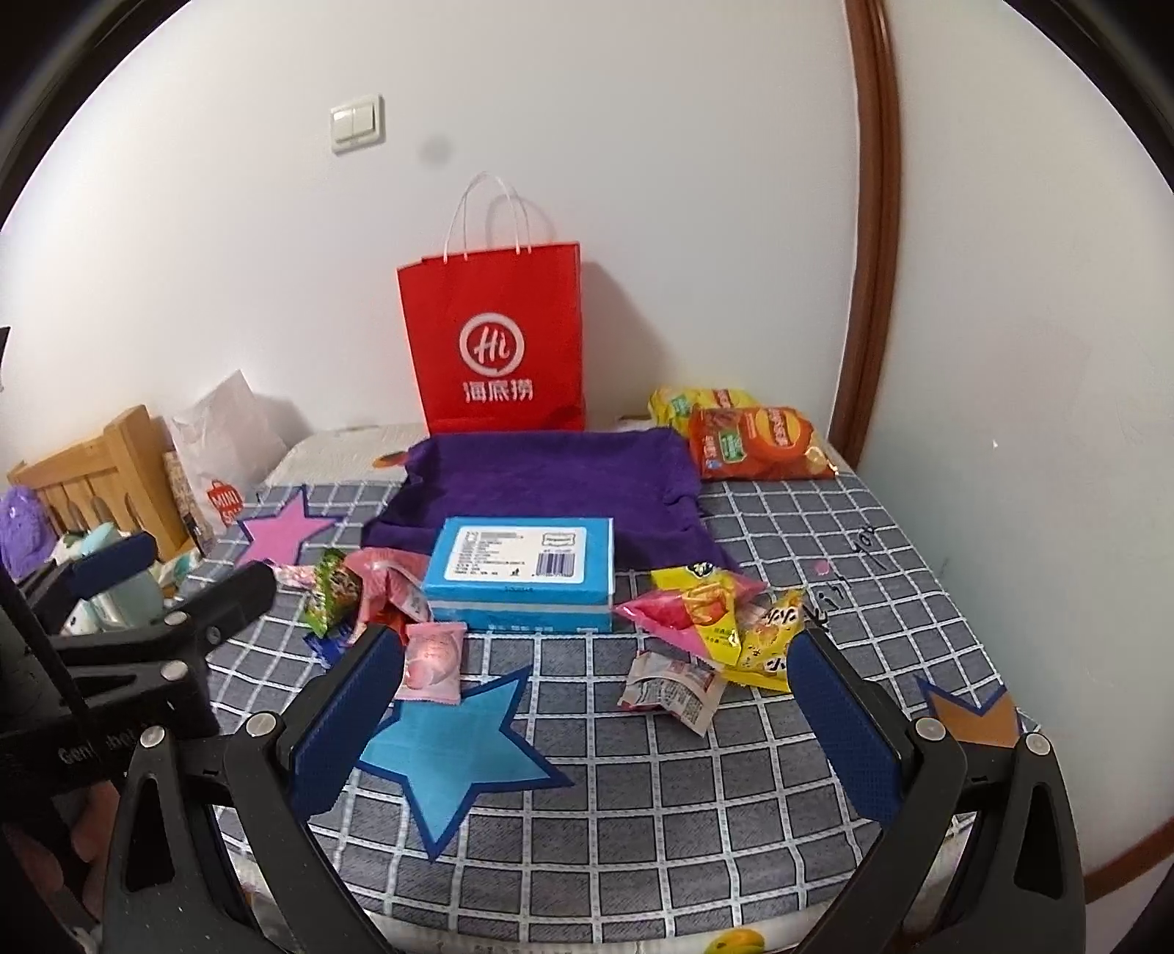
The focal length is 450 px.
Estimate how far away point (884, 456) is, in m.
0.650
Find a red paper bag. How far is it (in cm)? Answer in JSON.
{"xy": [495, 323], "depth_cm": 51.6}
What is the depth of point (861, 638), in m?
0.336
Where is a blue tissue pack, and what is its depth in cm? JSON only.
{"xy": [499, 574], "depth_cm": 34.8}
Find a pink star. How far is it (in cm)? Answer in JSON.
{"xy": [275, 538], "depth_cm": 46.4}
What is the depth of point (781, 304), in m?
0.630
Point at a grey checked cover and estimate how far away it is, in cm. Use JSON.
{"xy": [674, 833], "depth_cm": 22.5}
